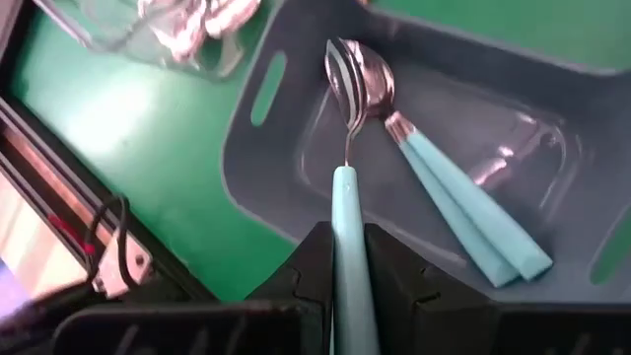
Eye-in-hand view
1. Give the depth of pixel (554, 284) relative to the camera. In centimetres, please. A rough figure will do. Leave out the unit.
18
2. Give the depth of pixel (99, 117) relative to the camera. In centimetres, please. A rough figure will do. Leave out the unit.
35
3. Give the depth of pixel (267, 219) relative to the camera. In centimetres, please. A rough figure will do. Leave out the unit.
19
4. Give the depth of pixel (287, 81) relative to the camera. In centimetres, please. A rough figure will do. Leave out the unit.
21
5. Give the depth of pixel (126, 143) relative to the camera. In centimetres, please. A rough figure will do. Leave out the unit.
33
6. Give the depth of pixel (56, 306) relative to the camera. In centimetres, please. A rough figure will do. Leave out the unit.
20
